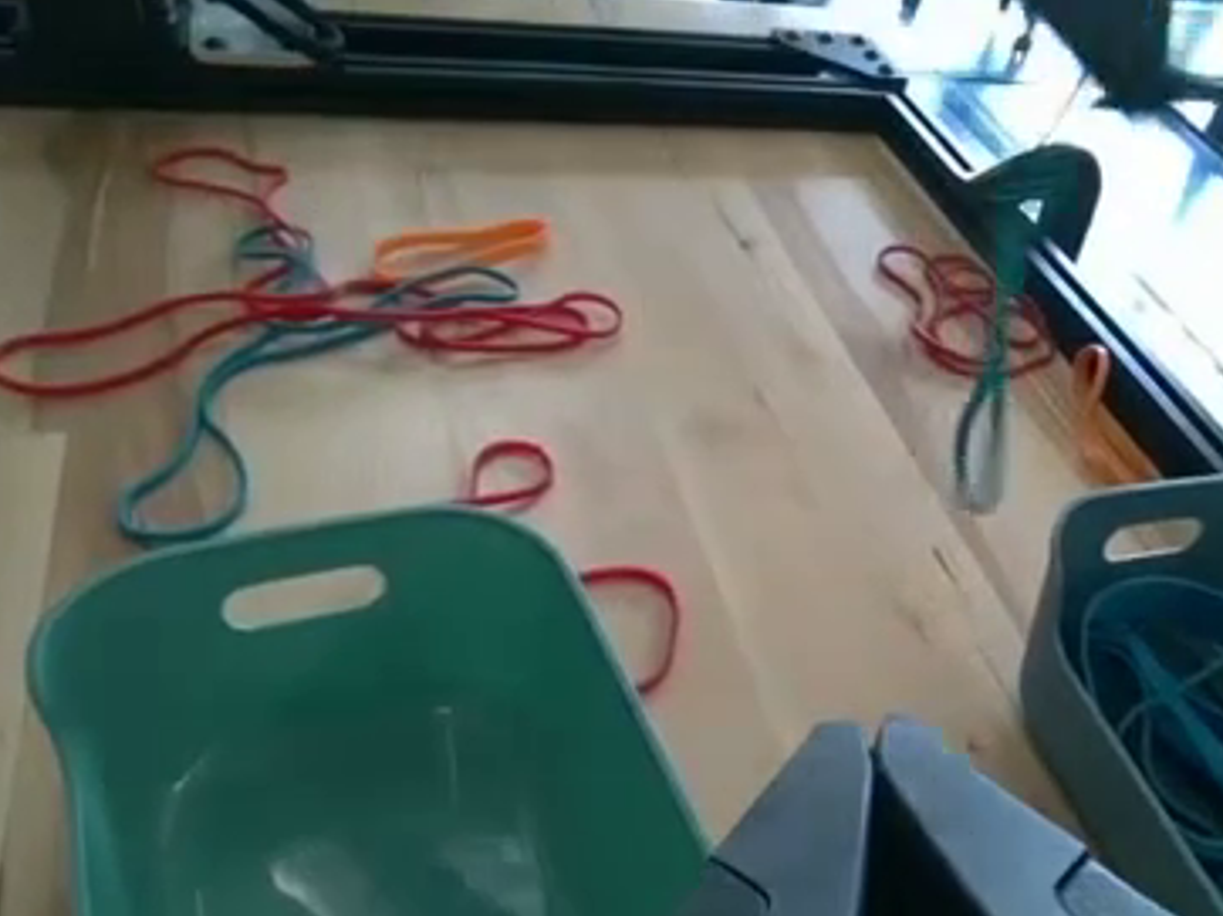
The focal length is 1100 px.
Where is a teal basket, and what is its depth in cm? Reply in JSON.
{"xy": [383, 819], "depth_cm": 25.0}
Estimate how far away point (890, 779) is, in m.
0.089
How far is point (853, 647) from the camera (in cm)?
32.0
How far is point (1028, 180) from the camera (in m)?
0.509
